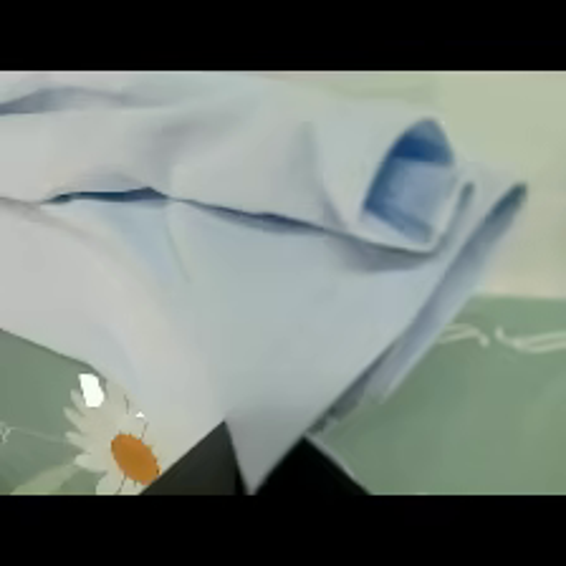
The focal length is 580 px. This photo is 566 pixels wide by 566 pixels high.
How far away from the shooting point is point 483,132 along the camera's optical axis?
20.9 centimetres

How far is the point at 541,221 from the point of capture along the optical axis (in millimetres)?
211

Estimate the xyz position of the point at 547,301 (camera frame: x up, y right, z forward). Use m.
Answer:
(0.005, 0.111, 0.214)

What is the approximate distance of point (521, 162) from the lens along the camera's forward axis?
0.690 feet

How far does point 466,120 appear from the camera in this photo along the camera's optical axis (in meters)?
0.21

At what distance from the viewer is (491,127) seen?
209mm

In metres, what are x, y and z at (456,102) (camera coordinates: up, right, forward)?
(0.077, 0.076, 0.210)

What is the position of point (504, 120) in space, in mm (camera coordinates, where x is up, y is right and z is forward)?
(69, 92, 207)

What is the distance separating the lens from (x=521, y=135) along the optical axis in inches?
8.17

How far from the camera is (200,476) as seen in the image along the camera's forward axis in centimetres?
14.0

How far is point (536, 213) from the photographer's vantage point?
0.21m

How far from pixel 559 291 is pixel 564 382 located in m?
0.04

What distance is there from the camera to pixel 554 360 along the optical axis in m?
0.22

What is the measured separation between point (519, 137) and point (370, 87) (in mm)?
56
